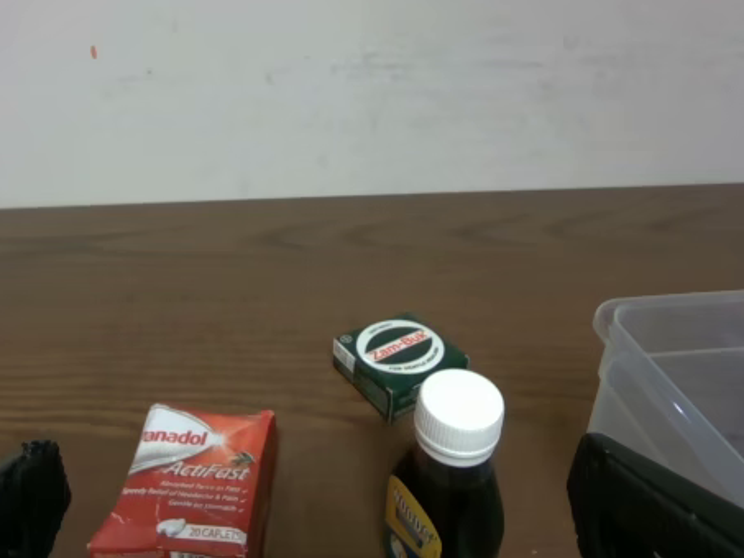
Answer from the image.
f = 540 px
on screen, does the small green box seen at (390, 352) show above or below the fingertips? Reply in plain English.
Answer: In the photo, the small green box seen at (390, 352) is above the fingertips.
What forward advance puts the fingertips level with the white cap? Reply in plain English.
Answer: That'd be 2.8 in.
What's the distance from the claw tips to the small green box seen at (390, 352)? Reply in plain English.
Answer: About 10.0 in straight-line.
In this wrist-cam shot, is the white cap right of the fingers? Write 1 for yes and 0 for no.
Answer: 1
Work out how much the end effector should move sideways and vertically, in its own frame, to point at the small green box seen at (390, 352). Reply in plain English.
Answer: Move the gripper 2.2 in right and 4.8 in down.
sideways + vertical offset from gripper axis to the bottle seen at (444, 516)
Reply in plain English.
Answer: I'd say 2.1 in right and 3.7 in down.
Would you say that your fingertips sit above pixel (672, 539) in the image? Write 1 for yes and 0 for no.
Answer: 1.
